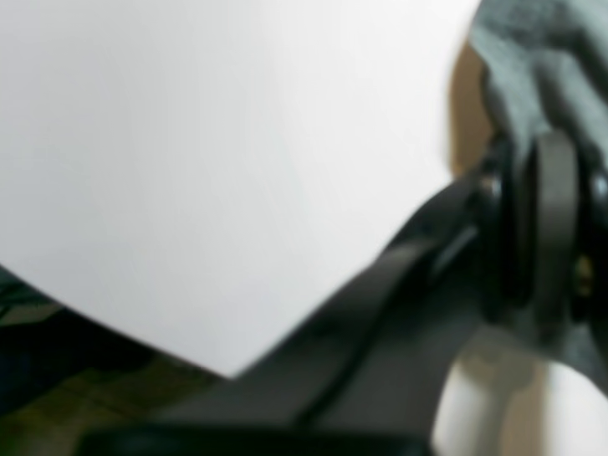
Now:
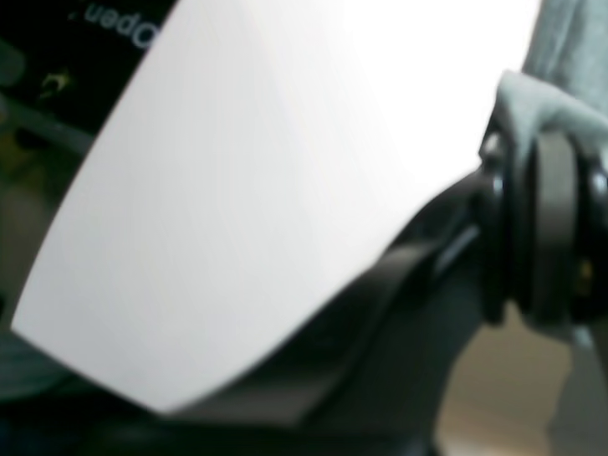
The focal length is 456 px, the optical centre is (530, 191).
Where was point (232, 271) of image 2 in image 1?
[68, 34]
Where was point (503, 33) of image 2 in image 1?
out of view
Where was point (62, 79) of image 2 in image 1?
out of view
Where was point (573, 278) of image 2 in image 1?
on the gripper
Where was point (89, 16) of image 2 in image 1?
out of view
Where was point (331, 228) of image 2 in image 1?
out of view
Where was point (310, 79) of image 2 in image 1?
out of view
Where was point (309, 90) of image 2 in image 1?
out of view
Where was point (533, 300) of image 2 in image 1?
on the gripper
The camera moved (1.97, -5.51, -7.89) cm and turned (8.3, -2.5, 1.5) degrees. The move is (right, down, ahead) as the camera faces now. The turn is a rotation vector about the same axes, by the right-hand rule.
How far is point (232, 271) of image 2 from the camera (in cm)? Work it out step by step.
Same point in image 1: (68, 34)
Lens distortion: too large to triangulate
Depth by eye ≈ 20.1 cm
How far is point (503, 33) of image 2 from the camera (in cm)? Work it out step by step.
Same point in image 1: out of view, so can't triangulate
Depth by eye ≈ 23.0 cm
